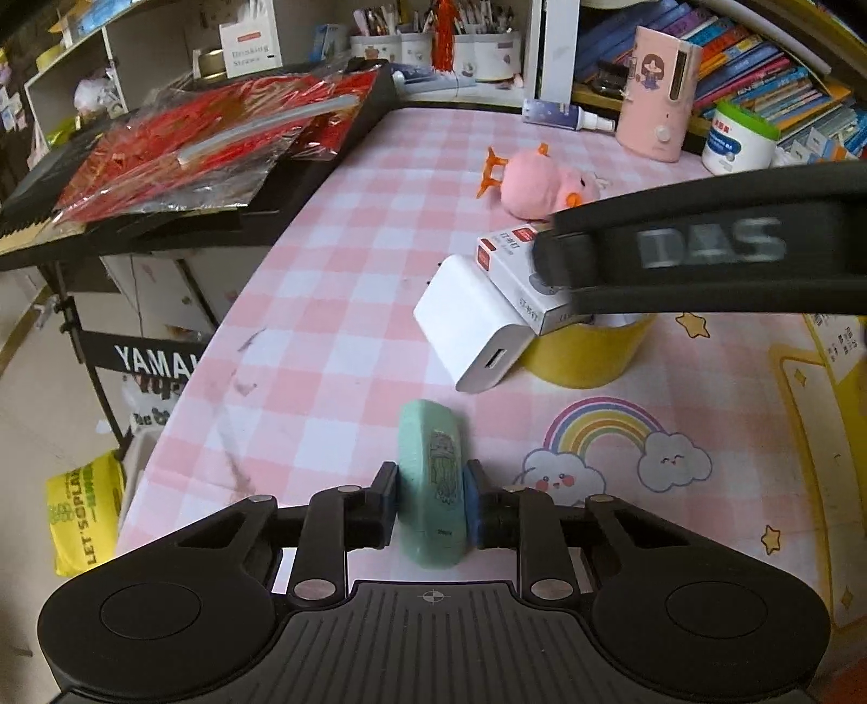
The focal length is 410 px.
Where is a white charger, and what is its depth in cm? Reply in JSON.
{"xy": [467, 321], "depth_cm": 17.7}
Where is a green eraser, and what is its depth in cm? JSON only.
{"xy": [432, 516], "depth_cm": 12.9}
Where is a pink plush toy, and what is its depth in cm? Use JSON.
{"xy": [537, 187], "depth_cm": 25.5}
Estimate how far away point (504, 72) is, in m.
0.53
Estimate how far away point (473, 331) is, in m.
0.17
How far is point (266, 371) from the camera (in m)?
0.21
